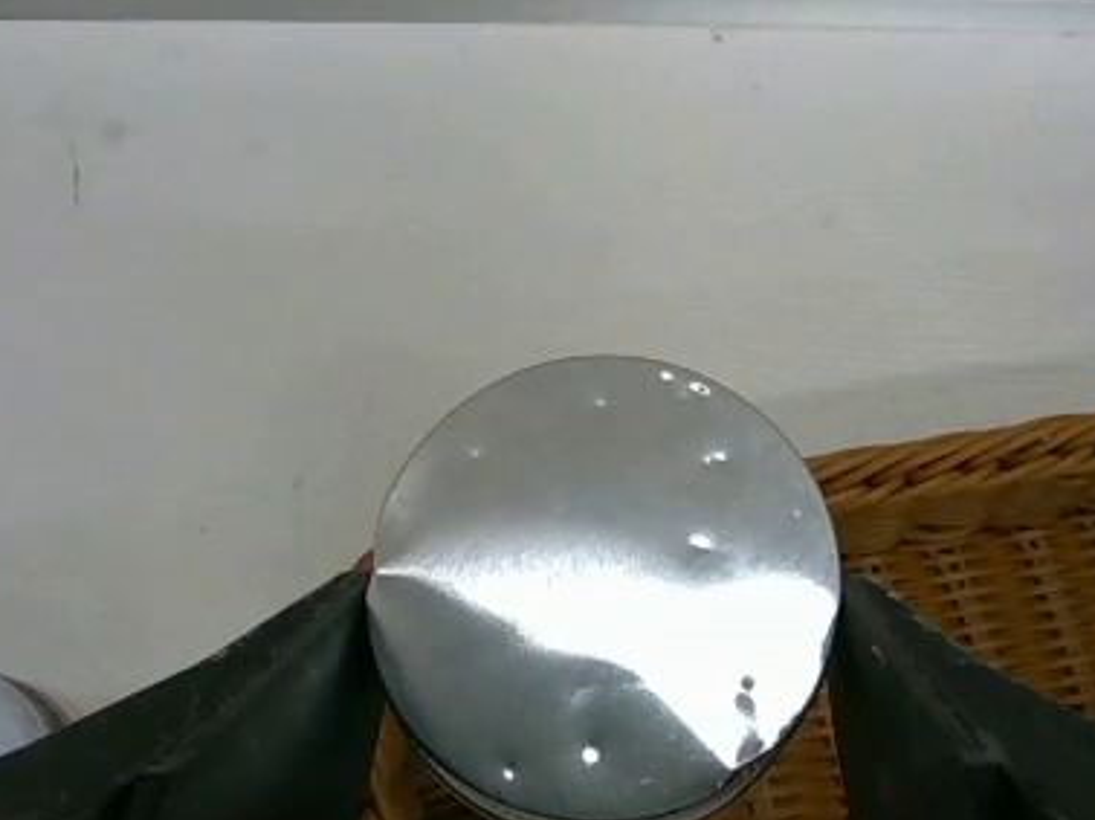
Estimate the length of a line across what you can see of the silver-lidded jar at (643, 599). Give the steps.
Actual size ≈ 5.5 cm
Endpoints: (369, 599), (838, 599)
Size in the image = 838 - 369 = 469 px
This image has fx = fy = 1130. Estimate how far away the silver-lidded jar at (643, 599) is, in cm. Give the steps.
Distance from the camera = focal length · actual size / size in the image = 1130 · 5.5 / 469 = 13.3 cm
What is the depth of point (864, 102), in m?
0.41
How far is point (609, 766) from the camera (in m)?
0.12
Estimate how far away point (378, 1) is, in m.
0.41
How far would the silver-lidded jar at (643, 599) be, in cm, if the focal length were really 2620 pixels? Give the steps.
Distance from the camera = focal length · actual size / size in the image = 2620 · 5.5 / 469 = 30.7 cm
